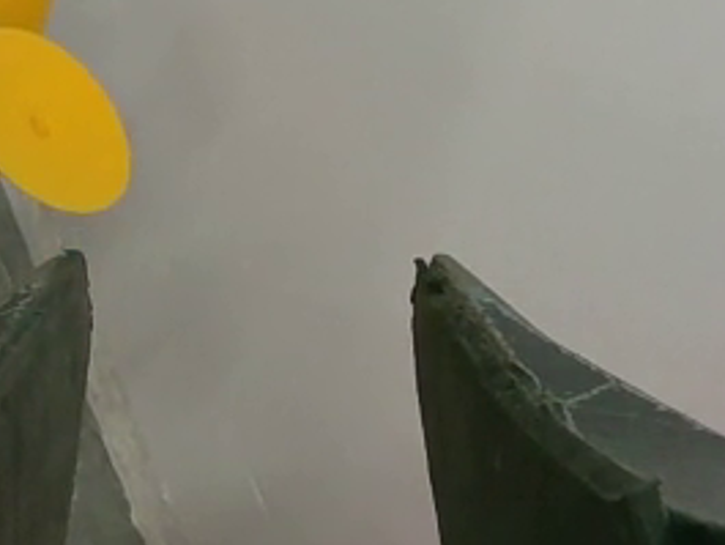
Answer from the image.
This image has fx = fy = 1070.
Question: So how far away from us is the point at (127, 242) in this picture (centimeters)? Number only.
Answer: 68.6

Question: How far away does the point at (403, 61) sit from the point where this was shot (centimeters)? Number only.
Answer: 58.5

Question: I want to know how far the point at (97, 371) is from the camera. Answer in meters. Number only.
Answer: 0.703

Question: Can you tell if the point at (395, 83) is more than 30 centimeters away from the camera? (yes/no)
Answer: yes

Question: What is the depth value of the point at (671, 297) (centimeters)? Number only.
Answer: 52.6

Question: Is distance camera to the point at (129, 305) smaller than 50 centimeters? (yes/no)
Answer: no

